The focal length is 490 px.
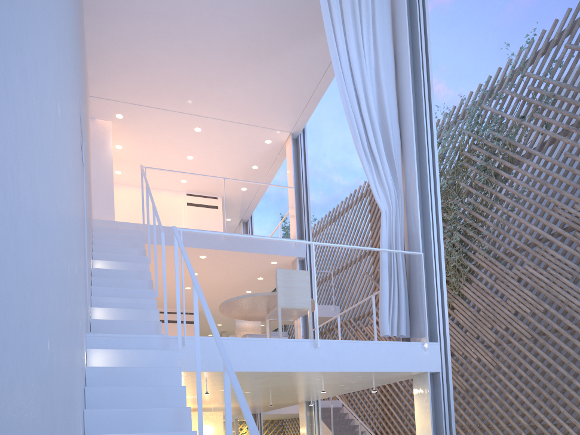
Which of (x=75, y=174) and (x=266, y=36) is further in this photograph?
(x=266, y=36)

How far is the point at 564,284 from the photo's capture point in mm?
3985

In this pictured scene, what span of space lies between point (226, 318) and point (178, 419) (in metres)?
5.06

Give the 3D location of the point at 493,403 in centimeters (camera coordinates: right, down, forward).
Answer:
(187, 159, 423)

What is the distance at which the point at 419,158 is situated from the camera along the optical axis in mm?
3215

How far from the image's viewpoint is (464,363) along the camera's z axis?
4.66 m

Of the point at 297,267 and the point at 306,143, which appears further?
the point at 306,143

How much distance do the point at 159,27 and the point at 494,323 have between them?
137 inches

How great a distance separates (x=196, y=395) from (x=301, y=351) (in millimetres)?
1238

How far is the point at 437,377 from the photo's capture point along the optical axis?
8.66 ft

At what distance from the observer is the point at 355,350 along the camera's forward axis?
8.22 ft

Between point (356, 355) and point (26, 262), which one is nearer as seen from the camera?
point (26, 262)

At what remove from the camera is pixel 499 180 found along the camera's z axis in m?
4.96

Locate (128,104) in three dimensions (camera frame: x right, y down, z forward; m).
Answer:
(-1.35, -0.86, 4.77)

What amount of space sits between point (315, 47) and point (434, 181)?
1.67m

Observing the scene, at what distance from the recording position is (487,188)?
16.1 feet

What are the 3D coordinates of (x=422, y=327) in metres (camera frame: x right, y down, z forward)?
(0.74, 0.57, 2.73)

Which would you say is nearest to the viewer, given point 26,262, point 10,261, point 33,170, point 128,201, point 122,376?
point 10,261

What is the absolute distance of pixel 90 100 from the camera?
4692 millimetres

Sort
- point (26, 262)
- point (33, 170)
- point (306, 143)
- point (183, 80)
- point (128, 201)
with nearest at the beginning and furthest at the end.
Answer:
point (26, 262) → point (33, 170) → point (183, 80) → point (306, 143) → point (128, 201)

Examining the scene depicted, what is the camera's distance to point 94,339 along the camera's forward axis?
2.10 meters

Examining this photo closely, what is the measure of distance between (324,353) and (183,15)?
8.58 ft

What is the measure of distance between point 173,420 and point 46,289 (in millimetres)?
1044
